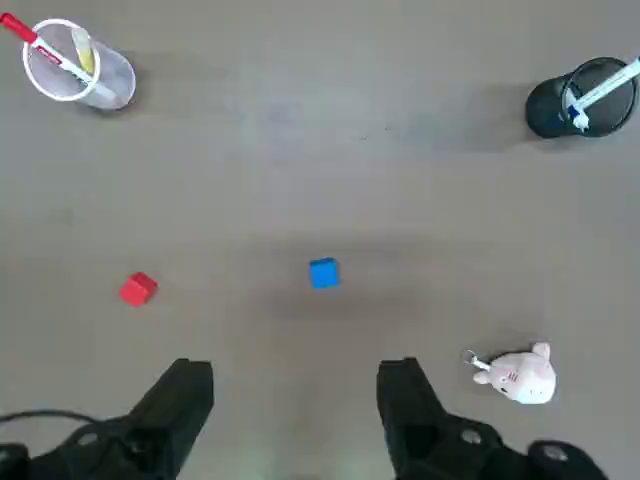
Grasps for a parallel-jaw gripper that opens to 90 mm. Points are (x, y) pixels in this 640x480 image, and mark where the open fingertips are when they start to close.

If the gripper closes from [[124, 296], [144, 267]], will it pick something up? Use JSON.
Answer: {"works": true}

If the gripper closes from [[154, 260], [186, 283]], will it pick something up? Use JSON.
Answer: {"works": false, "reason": "misses"}

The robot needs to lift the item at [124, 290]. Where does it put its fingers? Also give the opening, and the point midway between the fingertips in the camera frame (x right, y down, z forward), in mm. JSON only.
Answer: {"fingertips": [[126, 276], [158, 298]], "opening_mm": 58, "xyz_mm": [-279, 67, 596]}

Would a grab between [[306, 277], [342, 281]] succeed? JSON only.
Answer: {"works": true}

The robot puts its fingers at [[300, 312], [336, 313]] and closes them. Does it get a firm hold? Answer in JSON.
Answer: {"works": false, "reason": "misses"}

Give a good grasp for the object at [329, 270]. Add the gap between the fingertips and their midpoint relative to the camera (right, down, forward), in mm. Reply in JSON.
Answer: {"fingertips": [[305, 273], [343, 268]], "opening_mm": 57, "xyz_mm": [2, 41, 590]}

